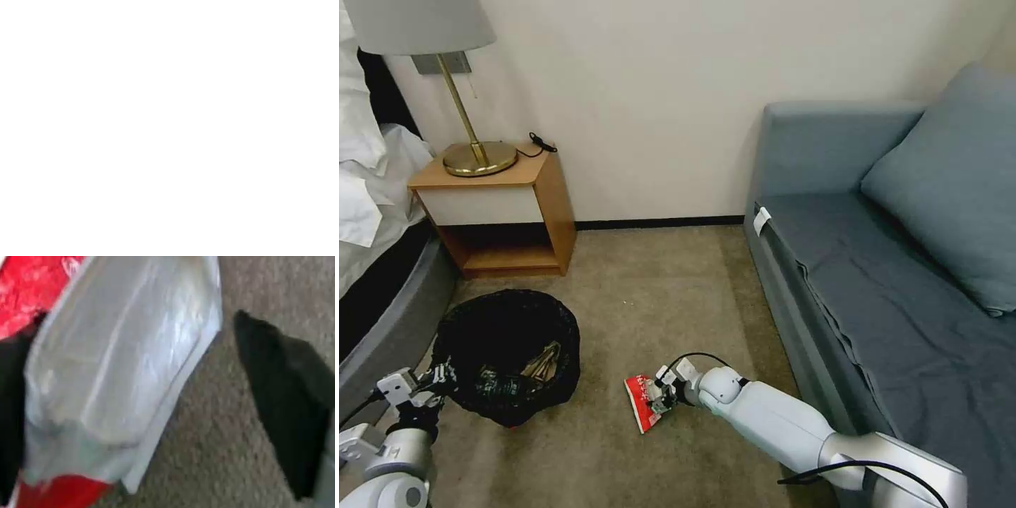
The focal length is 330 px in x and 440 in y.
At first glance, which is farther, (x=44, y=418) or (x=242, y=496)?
(x=242, y=496)

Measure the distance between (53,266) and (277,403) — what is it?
9.4 centimetres

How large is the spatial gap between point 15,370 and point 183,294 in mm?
67

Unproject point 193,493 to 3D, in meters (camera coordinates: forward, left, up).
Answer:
(0.147, -0.010, -0.035)

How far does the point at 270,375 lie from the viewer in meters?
0.108

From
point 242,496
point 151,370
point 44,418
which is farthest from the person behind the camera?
point 242,496

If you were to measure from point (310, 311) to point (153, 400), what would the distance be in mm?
85

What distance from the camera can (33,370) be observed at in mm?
93

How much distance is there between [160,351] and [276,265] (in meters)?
0.072

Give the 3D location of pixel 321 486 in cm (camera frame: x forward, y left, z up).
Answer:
(9.4, -3.9, -2.0)

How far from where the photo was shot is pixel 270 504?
0.492 ft

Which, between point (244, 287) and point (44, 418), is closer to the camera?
point (44, 418)

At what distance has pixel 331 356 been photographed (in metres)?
0.159

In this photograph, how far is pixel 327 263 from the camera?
0.164 m

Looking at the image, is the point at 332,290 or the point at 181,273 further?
the point at 332,290

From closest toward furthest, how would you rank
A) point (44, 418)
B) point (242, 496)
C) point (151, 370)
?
point (44, 418) → point (151, 370) → point (242, 496)

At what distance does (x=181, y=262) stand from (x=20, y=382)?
0.069m

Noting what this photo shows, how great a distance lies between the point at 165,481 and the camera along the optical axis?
0.147 m

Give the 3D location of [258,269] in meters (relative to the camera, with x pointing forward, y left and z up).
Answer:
(0.160, -0.042, 0.040)

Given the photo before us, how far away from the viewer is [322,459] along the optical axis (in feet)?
0.303

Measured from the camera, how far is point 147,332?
0.401 ft

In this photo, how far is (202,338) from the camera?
0.444 ft
